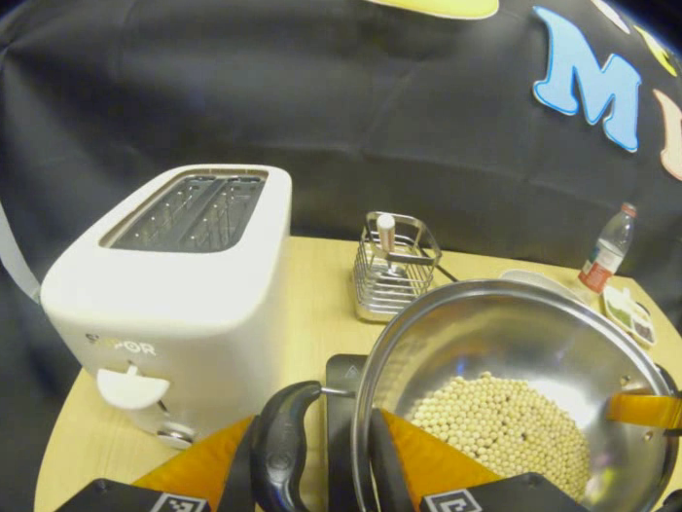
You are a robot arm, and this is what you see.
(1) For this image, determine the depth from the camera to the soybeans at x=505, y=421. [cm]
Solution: Roughly 18.5 cm.
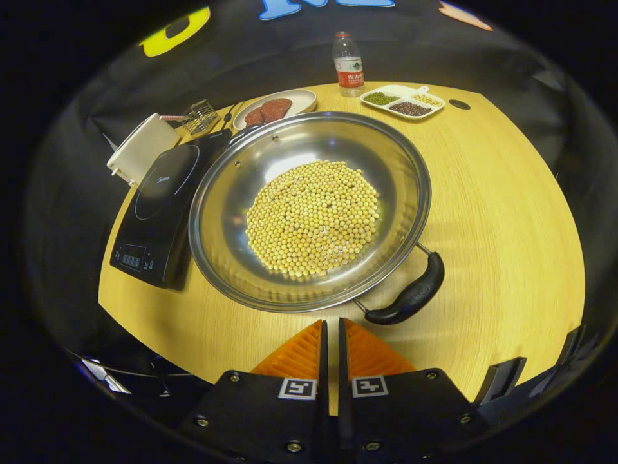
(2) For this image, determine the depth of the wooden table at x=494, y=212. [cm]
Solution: Roughly 18.9 cm.
